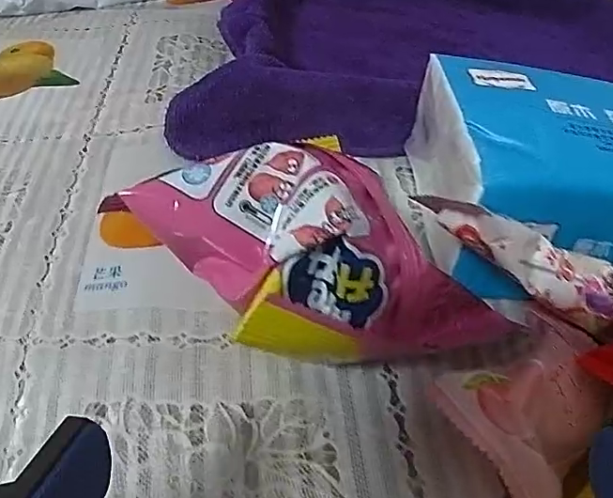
Q1. Give an estimate of the distance between the surface at (106, 152) and the surface at (526, 87). Give it in centimetres.
A1. Approximately 18.5 cm

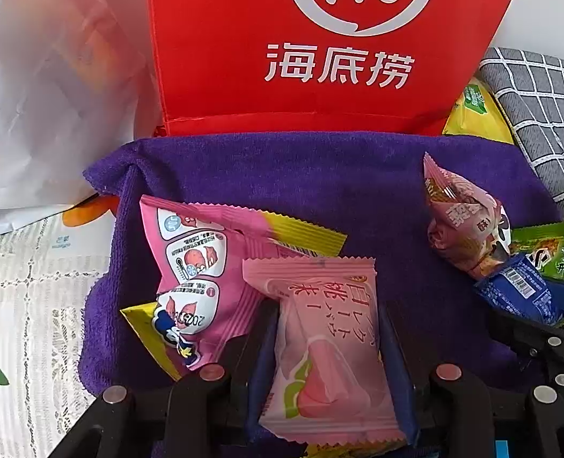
Q2. Give an estimate of the distance between the surface at (558, 384) and the surface at (230, 368). Give it in centimetres.
A2. Approximately 11.9 cm

